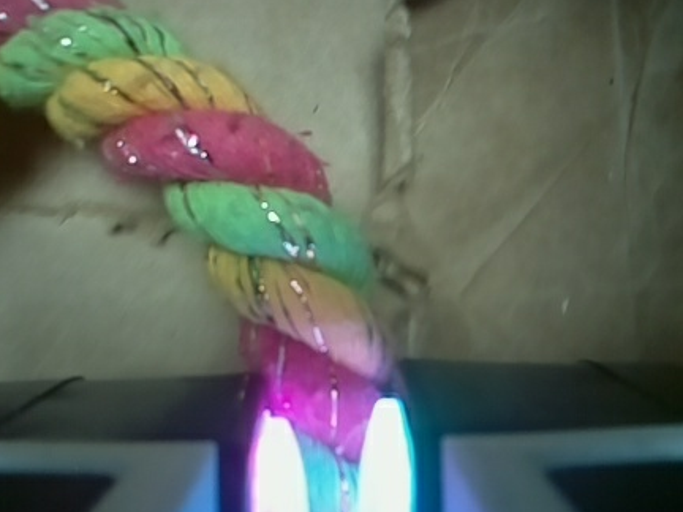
The depth at the spot at pixel x=581, y=286 is 10.0 cm.
Seen from the camera, the spot at pixel x=343, y=26 lies at a depth of 8.9 cm.
The spot at pixel x=275, y=26 is at a depth of 8.7 cm.
The photo places the spot at pixel x=397, y=171 at a depth of 9.2 cm.
The straight-line distance between the spot at pixel x=397, y=171 and the spot at pixel x=581, y=286 is 4.2 cm.
